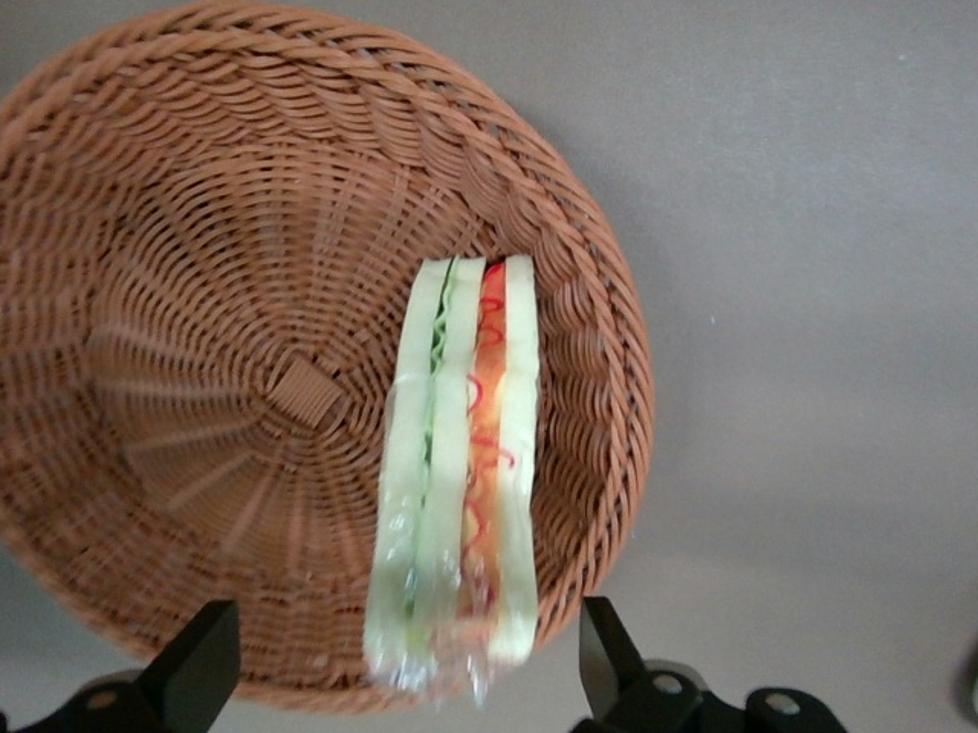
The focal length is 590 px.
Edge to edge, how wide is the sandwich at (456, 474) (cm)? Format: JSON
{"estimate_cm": 5.0}
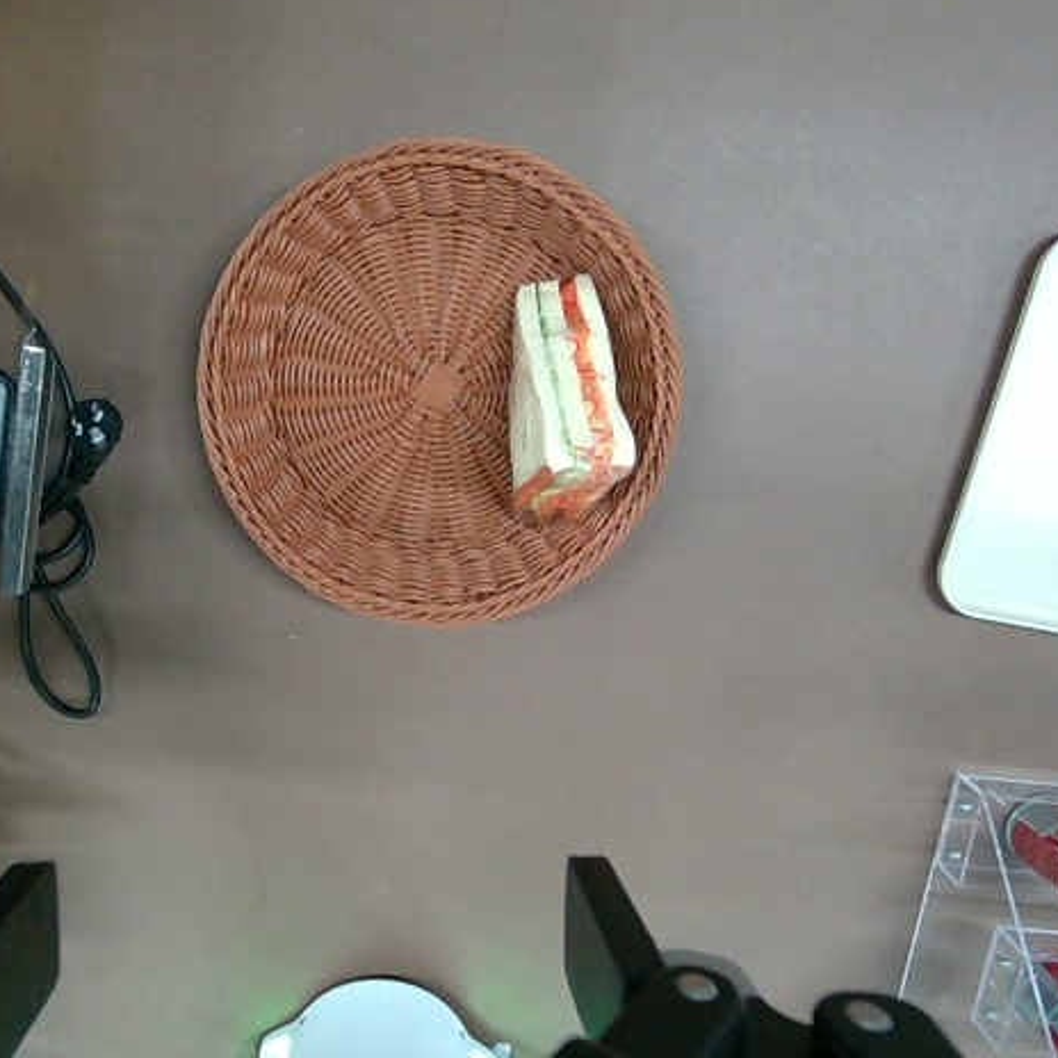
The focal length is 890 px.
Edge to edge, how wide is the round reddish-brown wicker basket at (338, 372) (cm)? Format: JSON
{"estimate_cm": 29.4}
